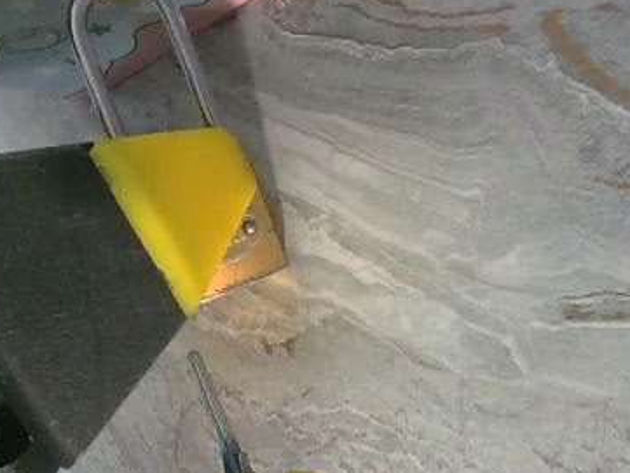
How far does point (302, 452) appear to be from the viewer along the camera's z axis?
15.7 cm

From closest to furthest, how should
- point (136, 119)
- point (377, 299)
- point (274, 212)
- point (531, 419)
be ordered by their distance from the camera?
1. point (531, 419)
2. point (377, 299)
3. point (274, 212)
4. point (136, 119)

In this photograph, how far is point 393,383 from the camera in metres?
0.140

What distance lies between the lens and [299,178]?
159mm

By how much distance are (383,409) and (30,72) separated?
0.141 meters

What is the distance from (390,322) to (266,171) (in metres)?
0.050

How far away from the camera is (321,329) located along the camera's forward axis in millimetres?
154

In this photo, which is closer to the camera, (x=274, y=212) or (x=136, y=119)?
(x=274, y=212)

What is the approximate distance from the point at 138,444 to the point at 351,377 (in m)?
0.090

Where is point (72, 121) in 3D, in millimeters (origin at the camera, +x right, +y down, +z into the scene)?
(-85, -40, 233)

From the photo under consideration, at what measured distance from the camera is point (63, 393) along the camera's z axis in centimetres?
11.7

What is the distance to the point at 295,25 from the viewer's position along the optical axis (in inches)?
6.30

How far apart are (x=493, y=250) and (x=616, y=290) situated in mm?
22

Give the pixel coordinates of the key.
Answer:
[220,425]

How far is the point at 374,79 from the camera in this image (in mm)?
145

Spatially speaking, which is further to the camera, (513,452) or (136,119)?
(136,119)

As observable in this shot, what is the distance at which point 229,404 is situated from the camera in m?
0.175

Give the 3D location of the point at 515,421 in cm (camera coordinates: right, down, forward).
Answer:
(3.5, 3.3, 12.2)
